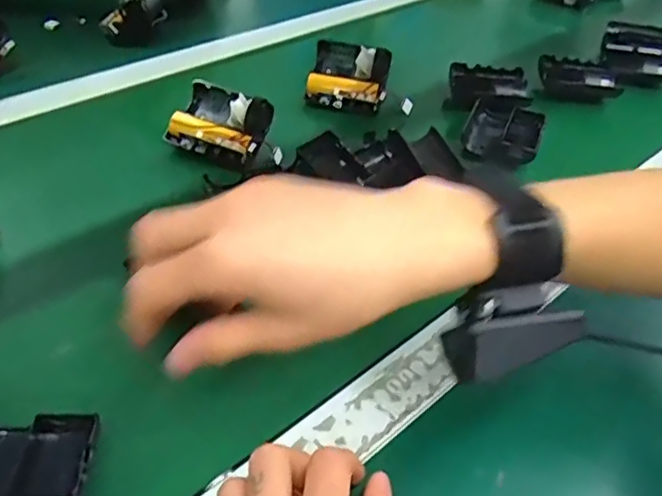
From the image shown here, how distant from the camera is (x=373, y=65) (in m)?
0.584

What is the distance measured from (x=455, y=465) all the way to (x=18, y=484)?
223mm

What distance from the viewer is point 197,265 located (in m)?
0.247

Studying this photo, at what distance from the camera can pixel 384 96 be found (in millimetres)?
579

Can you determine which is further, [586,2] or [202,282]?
[586,2]

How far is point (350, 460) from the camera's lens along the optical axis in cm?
28.6

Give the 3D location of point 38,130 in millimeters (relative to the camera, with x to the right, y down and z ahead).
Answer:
(-274, -110, 551)

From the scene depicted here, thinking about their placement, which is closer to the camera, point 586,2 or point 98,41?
point 98,41

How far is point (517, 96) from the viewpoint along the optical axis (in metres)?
0.595

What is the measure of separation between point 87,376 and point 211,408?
0.081 metres

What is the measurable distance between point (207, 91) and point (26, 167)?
0.558 ft

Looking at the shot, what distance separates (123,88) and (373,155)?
0.299 meters

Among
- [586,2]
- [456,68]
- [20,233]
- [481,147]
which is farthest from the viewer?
[586,2]

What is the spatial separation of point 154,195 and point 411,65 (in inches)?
25.99

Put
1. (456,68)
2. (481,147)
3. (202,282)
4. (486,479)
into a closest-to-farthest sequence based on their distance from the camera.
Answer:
1. (202,282)
2. (486,479)
3. (481,147)
4. (456,68)

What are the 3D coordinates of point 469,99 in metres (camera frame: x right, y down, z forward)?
(0.142, -0.152, 0.602)

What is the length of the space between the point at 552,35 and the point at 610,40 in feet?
0.711

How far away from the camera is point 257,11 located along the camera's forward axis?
1.044 metres

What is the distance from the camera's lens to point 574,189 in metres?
0.289

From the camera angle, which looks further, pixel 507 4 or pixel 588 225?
pixel 507 4

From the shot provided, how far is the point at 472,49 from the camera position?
0.995 meters

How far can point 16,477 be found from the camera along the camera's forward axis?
0.957 ft

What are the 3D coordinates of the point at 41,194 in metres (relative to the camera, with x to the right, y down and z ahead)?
(-0.241, -0.045, 0.491)
